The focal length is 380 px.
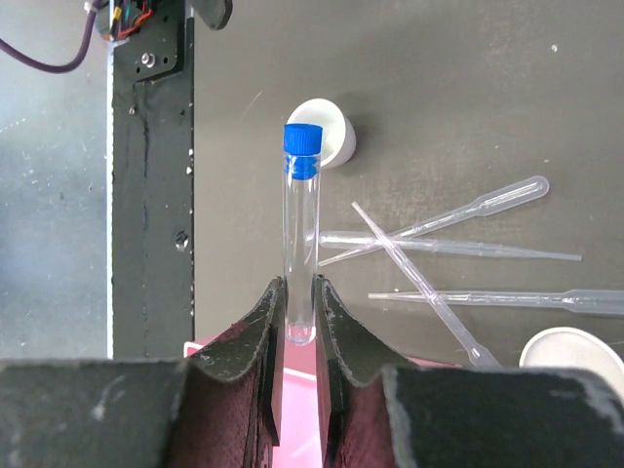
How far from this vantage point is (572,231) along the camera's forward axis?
0.208 metres

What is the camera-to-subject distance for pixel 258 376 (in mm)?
65

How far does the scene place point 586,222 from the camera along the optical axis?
0.205m

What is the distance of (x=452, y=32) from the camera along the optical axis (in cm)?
24.0

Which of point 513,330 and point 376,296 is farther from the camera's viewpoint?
point 376,296

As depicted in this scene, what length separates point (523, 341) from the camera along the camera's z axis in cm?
21.9

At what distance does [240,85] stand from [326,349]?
29.5cm

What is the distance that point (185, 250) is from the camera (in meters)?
0.357

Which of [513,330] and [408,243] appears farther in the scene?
[408,243]

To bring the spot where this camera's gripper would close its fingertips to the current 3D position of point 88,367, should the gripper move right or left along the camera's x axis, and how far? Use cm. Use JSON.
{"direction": "left", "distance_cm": 1.6}

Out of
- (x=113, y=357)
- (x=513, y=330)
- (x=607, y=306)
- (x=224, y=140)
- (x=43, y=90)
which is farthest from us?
(x=43, y=90)

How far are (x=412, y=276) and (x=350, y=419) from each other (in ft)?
0.690

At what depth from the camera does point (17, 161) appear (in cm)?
51.2

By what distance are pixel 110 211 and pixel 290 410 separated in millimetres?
282

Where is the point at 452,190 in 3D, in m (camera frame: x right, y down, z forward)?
(0.089, -0.029, 0.240)

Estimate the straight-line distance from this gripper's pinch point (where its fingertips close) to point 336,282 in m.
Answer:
0.134

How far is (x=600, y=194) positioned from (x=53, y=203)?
542 mm

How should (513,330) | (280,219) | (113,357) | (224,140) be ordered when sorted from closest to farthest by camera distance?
(513,330) < (280,219) < (224,140) < (113,357)

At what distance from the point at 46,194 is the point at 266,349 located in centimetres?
51.3

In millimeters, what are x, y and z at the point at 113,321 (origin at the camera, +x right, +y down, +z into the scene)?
(-212, 90, 406)

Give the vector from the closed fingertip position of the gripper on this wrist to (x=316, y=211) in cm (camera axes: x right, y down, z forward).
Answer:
(0.5, -3.0, -1.2)

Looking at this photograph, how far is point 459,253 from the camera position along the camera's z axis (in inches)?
9.35

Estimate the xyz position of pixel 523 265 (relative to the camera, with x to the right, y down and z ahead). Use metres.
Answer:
(0.123, 0.017, 0.220)

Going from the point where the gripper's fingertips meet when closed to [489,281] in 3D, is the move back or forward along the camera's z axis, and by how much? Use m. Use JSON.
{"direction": "forward", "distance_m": 0.080}

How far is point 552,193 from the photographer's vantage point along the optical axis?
213 mm

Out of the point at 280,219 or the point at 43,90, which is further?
the point at 43,90

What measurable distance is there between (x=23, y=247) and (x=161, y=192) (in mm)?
273
